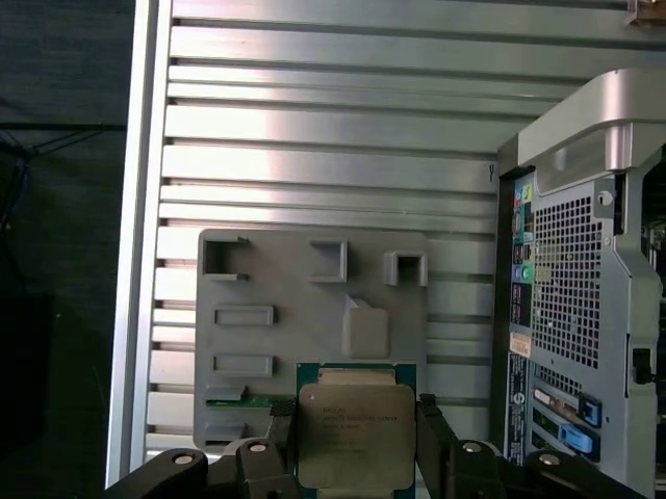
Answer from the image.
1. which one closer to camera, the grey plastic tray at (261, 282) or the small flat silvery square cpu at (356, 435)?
the small flat silvery square cpu
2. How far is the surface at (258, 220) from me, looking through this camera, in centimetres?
40.0 centimetres
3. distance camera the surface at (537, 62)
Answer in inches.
15.9 inches
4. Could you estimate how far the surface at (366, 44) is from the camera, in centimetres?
40.5 centimetres
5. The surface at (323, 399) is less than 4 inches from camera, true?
nope
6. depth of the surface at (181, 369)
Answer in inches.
15.5 inches
